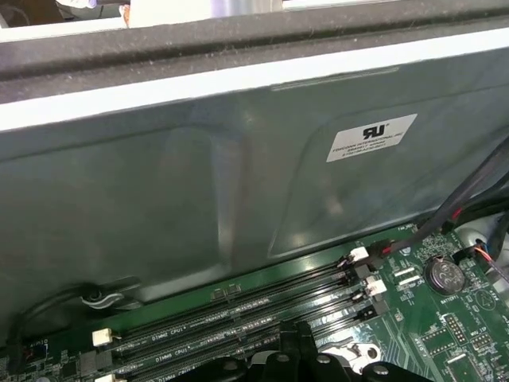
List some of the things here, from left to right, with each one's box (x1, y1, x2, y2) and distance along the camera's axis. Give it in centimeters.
green motherboard: [0, 224, 509, 382]; 18.5 cm
black cable: [6, 283, 102, 374]; 13.4 cm
black cable: [384, 137, 509, 255]; 14.1 cm

